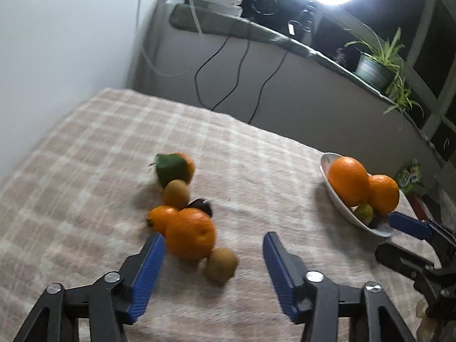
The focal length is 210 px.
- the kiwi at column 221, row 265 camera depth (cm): 14.9
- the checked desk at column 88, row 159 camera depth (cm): 20.5
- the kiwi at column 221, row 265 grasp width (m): 0.024
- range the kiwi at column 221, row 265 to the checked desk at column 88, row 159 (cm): 17.9
